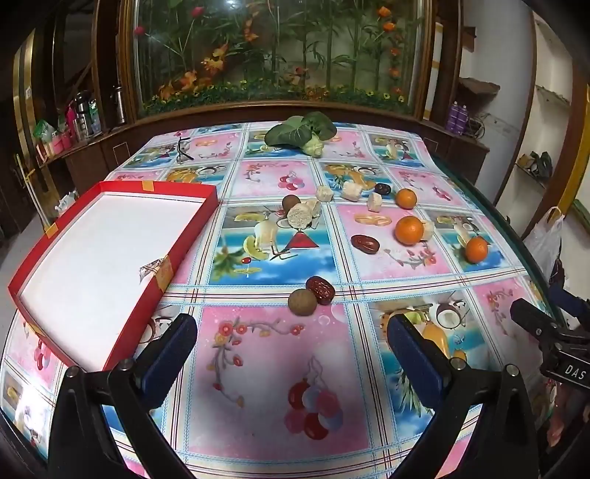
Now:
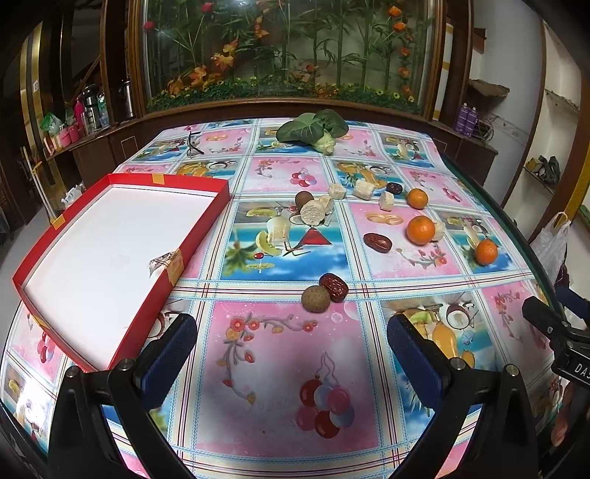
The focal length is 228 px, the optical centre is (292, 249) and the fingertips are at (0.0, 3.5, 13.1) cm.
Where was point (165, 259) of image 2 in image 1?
[154, 265]
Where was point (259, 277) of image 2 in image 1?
[246, 281]
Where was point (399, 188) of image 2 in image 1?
[387, 188]
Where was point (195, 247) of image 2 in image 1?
[183, 253]
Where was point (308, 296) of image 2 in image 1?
[294, 300]
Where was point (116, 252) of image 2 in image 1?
[107, 259]
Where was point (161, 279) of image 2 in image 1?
[151, 285]
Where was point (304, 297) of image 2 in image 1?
[290, 300]
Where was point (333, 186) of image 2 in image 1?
[321, 189]
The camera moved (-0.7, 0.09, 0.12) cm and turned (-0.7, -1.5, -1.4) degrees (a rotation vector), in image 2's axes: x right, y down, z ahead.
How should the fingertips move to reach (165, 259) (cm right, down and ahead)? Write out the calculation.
Same point in image 1: (154, 265)
Lens distortion: too large to triangulate
Depth ≈ 17.0 cm
Right of the camera ≈ -10.6 cm
Down from the camera ≈ 0.8 cm
Offset = (right, down, depth) − fingertips = (-10.6, 0.8, 17.0) − (0.0, 3.5, 13.1) = (-10.6, -2.7, 3.9) cm
Is that point where the fingertips would close? no
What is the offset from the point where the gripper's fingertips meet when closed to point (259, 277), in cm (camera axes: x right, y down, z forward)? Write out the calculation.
Same point in image 1: (246, 281)
Lens distortion: small
With the camera's turn undone = (246, 281) rotated by (0.7, 1.5, 1.4) degrees = (252, 277)
Disparity in x = 252 − 259 = -7 px, too small to triangulate
Depth ≈ 20.1 cm
Right of the camera = (x − centre x) × depth ÷ focal length = (259 − 292) × 20.1 ÷ 228 = -2.9 cm
Down from the camera = (y − centre y) × depth ÷ focal length = (277 − 249) × 20.1 ÷ 228 = 2.5 cm
Offset = (right, down, depth) − fingertips = (-2.9, 2.5, 20.1) − (0.0, 3.5, 13.1) = (-2.9, -1.0, 7.0) cm
Is that point where the fingertips would close? no
